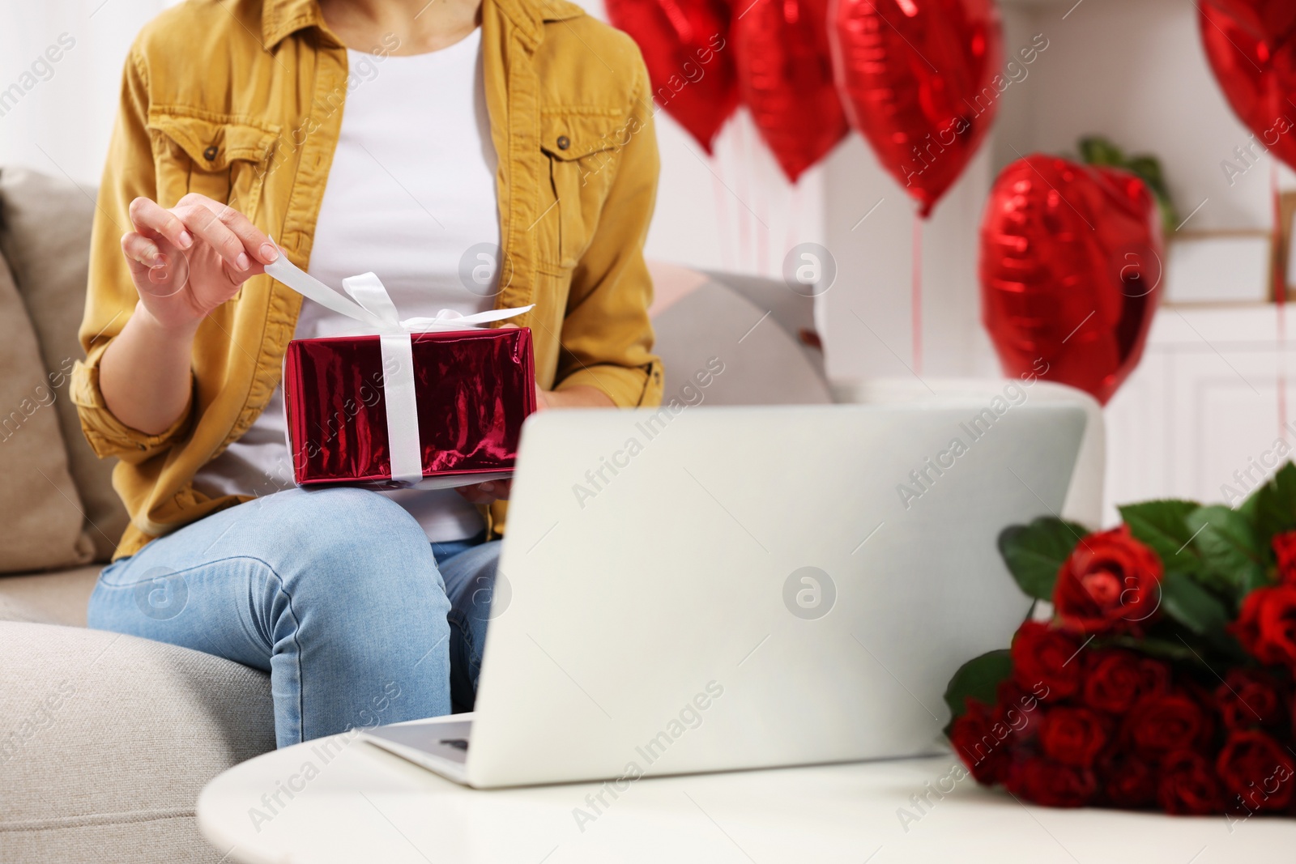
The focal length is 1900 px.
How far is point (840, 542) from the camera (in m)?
1.175
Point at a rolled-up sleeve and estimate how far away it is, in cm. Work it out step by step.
Pixel: (118, 278)
Edges: (110, 453), (134, 52)
Span in the image = √((134 - 110)² + (453 - 52)²) = 402 px
True span ≈ 36.0 cm
Depth = focal length · true span / span in the image = 1900 · 36.0 / 402 = 170.1 cm
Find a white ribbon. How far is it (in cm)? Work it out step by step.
Pixel: (393, 349)
Edges: (282, 250), (421, 478)
Span in the image = √((421 - 282)² + (478 - 250)²) = 267 px
True span ≈ 20.9 cm
Depth = focal length · true span / span in the image = 1900 · 20.9 / 267 = 148.7 cm
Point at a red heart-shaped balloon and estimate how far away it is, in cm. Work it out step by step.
Pixel: (1071, 271)
Edges: (1060, 159), (1081, 388)
Span in the image = √((1081 - 1060)² + (388 - 159)²) = 230 px
True span ≈ 33.9 cm
Depth = focal length · true span / span in the image = 1900 · 33.9 / 230 = 280.0 cm
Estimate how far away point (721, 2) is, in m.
3.001
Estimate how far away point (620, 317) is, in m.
1.919
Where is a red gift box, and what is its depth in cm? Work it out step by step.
Pixel: (403, 393)
Edges: (284, 372), (528, 414)
Span in the image = √((528 - 284)² + (414 - 372)²) = 248 px
True span ≈ 19.6 cm
Depth = focal length · true span / span in the image = 1900 · 19.6 / 248 = 150.2 cm
